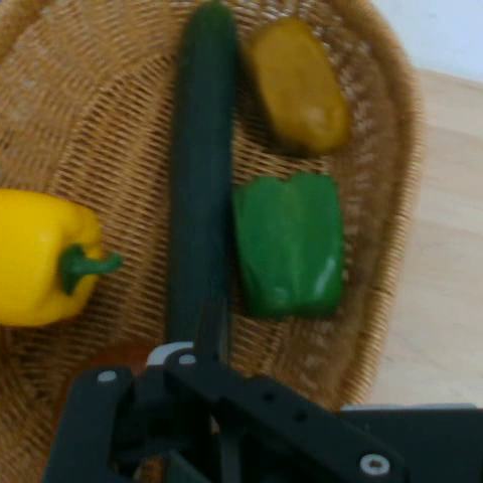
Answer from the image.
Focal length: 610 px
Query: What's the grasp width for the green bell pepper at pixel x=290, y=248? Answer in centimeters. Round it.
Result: 6 cm
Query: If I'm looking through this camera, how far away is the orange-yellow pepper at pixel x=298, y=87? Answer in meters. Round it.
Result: 0.38 m
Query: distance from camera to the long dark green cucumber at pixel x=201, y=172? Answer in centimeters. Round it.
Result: 36 cm
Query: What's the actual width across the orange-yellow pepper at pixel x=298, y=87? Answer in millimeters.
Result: 49 mm
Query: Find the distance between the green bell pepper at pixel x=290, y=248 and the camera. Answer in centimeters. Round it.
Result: 33 cm
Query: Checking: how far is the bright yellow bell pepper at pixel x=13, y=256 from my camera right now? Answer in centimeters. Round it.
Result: 32 cm
